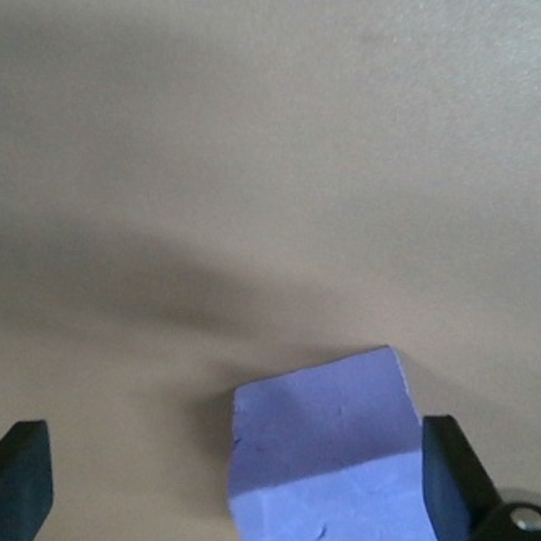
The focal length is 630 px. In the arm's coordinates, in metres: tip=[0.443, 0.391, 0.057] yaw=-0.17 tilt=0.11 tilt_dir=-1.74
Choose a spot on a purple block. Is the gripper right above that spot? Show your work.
Purple block: at (326, 471)
Spot straight below the gripper: (248, 323)
Gap right in the picture ~ 0.024 m
Gap up in the picture ~ -0.019 m
Picture right, in the arm's axes = (cos(yaw), sin(yaw)) = (cos(-0.17), sin(-0.17)) = (0.986, -0.169)
Picture up, in the arm's axes = (-sin(yaw), cos(yaw)) = (0.169, 0.986)
Move = gap right * picture right + gap up * picture up = 0.024 * (0.986, -0.169) + (-0.019) * (0.169, 0.986) = (0.020, -0.023) m
Goal = tip + move = (0.443, 0.391) + (0.020, -0.023) = (0.463, 0.368) m
Length of the move = sqrt(0.020**2 + (-0.023)**2) = 0.030 m
Lined up (within 0.02 m)? 0.030 >= 0.02, so no
